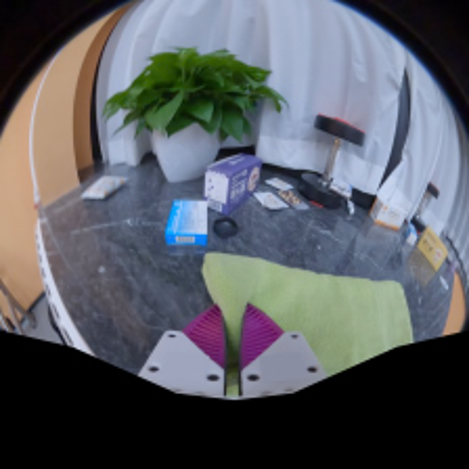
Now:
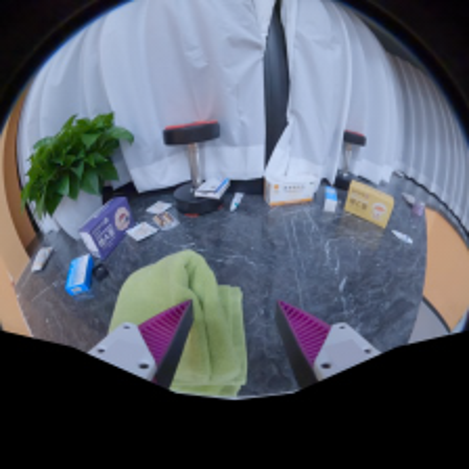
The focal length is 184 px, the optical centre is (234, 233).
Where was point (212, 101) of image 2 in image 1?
[361, 113]
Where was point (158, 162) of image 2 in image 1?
[291, 140]
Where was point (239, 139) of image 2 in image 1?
[368, 155]
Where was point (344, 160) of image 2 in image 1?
[420, 205]
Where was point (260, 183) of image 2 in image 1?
[371, 199]
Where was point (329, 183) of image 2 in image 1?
[407, 219]
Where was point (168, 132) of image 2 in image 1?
[325, 119]
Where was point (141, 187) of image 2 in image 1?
[263, 156]
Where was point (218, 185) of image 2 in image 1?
[348, 187]
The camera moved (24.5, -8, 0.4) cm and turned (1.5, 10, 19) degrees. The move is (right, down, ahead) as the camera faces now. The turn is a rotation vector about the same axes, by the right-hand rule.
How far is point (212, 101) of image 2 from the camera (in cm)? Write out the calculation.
Match in image 1: (361, 113)
Lens distortion: too large to triangulate
Estimated depth: about 41.7 cm
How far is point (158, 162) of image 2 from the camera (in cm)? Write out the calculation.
Match in image 1: (291, 140)
Lens distortion: too large to triangulate
Estimated depth: about 55.0 cm
